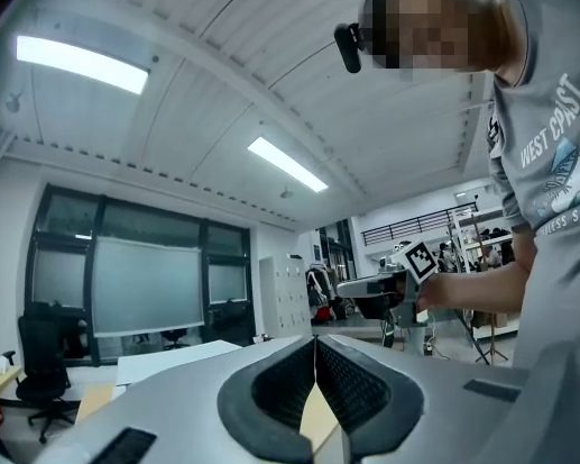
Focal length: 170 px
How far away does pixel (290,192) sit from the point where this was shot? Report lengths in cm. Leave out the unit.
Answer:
238.1
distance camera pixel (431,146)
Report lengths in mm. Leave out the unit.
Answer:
1887
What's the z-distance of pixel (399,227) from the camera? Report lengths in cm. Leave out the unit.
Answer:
453.7
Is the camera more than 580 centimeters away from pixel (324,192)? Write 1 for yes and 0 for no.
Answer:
0
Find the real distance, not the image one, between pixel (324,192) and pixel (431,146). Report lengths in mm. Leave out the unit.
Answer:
1958
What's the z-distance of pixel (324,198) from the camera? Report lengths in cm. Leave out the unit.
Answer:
332.9
